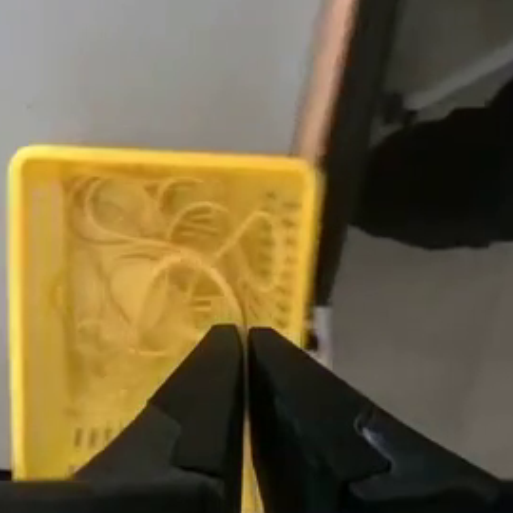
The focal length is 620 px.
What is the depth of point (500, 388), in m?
1.224
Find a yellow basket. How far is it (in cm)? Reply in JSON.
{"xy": [162, 238], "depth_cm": 28.3}
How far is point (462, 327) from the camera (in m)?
1.183
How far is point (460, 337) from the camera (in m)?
1.188
